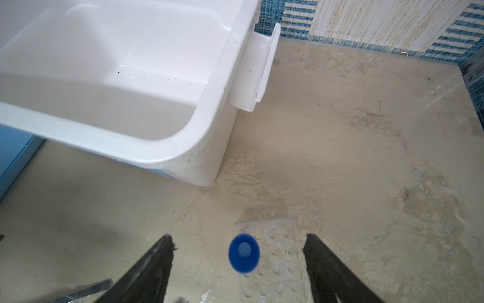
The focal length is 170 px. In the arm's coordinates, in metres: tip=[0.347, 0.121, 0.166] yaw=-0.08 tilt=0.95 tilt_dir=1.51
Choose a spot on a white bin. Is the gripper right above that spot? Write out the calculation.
White bin: pixel (118, 74)
Where the gripper would land: (237, 246)
Offset right in the image: about -0.247 m
Offset up in the image: about 0.291 m
Image right, in the arm's axes = (cos(yaw), sin(yaw)) = (cos(-0.08), sin(-0.08)) = (0.997, -0.080)
Image up, in the arm's axes = (-sin(yaw), cos(yaw)) = (0.080, 0.997)
Move = offset right * image right + offset up * image up = -0.247 * (0.997, -0.080) + 0.291 * (0.080, 0.997) = (-0.223, 0.310) m
Target = tip + move = (0.347, 0.121) + (-0.223, 0.310) = (0.124, 0.431) m
Distance to move = sqrt((-0.223)^2 + 0.310^2) = 0.382 m
Lined up (within 0.02 m)? 0.382 >= 0.02, so no
